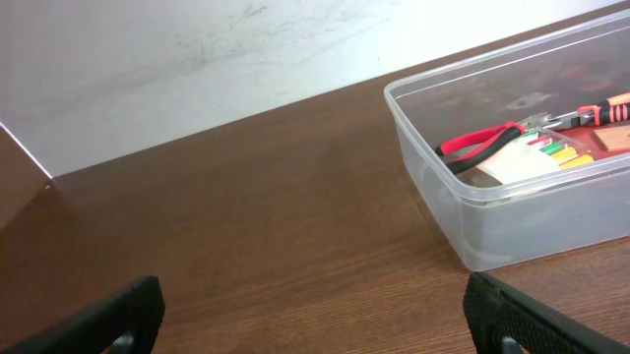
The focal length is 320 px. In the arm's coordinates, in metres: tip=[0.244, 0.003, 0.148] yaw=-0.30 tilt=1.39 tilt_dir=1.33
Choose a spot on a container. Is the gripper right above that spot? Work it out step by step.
Container: at (513, 222)
Going straight down, the gripper lands: below the picture
Offset right in the picture ~ 0.109 m
Offset up in the picture ~ 0.098 m
Picture right, in the arm's axes = (cos(yaw), sin(yaw)) = (cos(-0.30), sin(-0.30)) = (0.955, -0.296)
Picture up, in the arm's axes = (-sin(yaw), cos(yaw)) = (0.296, 0.955)
Move = offset right * picture right + offset up * picture up = 0.109 * (0.955, -0.296) + 0.098 * (0.296, 0.955) = (0.133, 0.061) m
New position = tip + move = (0.244, 0.003) + (0.133, 0.061) = (0.377, 0.064) m
Distance to move = sqrt(0.133**2 + 0.061**2) = 0.146 m
Lined up (within 0.02 m)? 0.146 >= 0.02, so no
